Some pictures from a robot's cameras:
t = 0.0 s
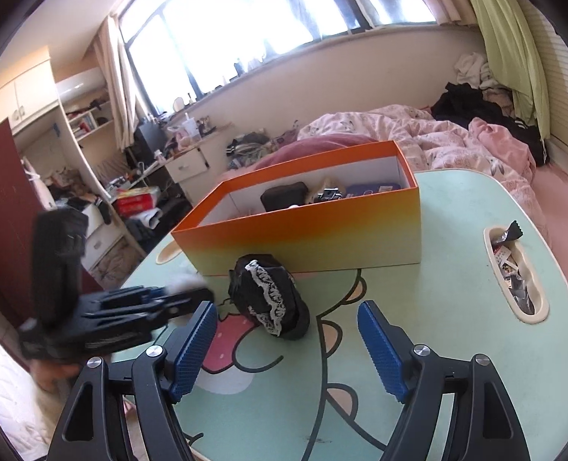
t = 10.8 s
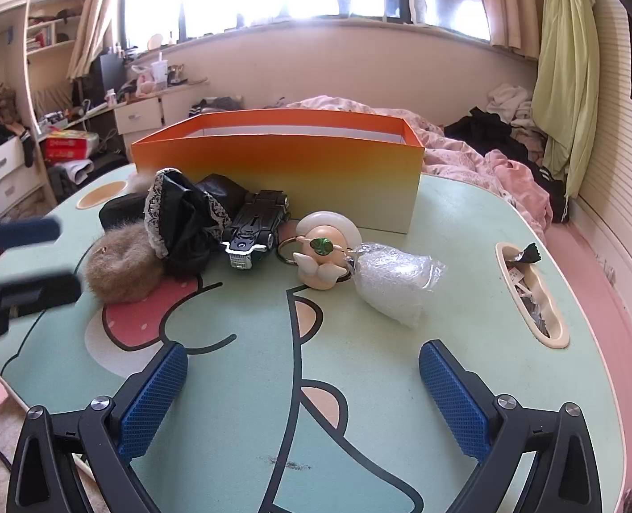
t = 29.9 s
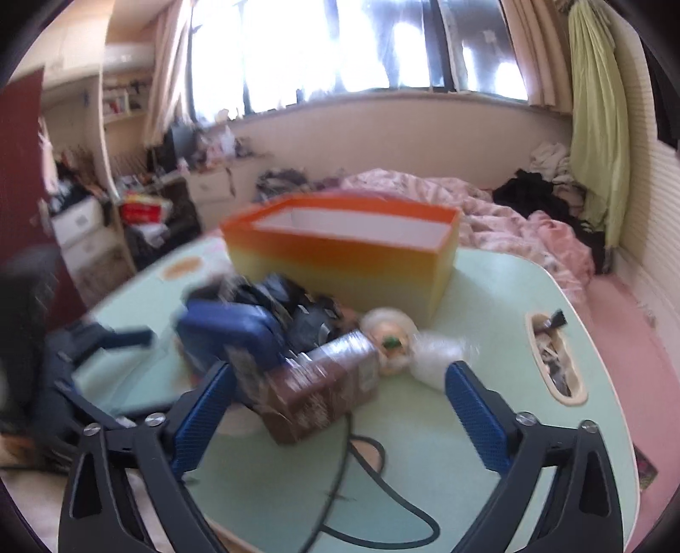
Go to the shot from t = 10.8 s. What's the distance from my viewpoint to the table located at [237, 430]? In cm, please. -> 8.7 cm
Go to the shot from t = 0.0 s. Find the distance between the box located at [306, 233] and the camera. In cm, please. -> 17.5 cm
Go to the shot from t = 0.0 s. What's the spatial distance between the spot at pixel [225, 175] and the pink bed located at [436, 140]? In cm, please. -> 118.8 cm
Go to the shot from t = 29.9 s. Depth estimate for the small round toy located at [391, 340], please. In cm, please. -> 15.0 cm
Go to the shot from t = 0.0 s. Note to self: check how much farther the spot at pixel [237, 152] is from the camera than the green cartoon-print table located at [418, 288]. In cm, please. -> 131.6 cm
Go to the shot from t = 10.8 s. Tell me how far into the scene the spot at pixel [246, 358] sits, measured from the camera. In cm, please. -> 11.5 cm
